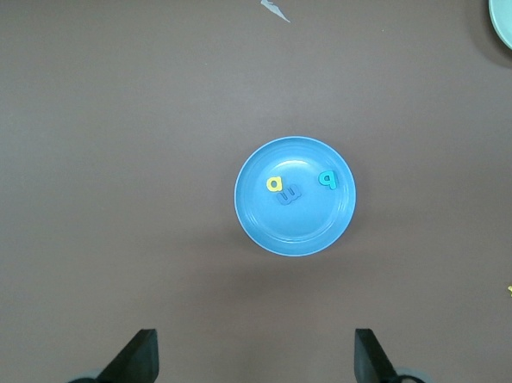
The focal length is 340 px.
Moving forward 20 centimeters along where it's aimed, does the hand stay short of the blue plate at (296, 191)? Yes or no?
Yes.
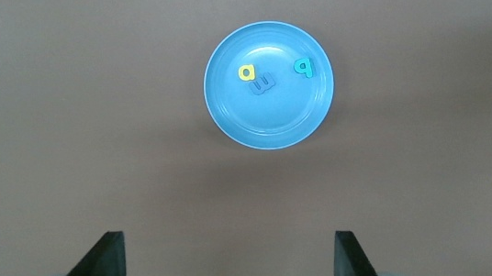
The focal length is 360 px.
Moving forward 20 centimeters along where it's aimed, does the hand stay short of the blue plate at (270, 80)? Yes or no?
Yes.
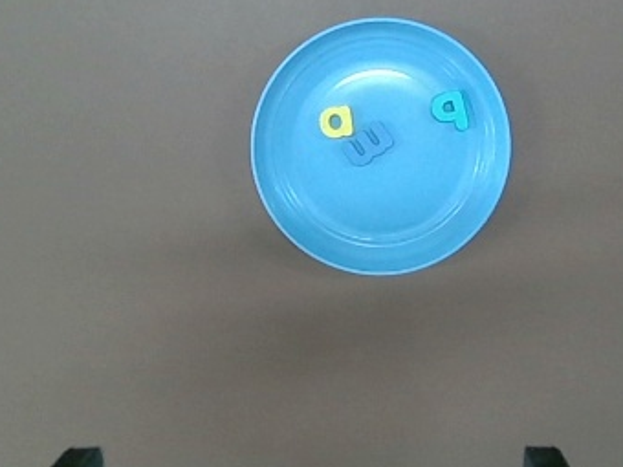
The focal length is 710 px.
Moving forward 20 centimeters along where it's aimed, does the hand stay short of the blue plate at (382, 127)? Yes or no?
Yes.
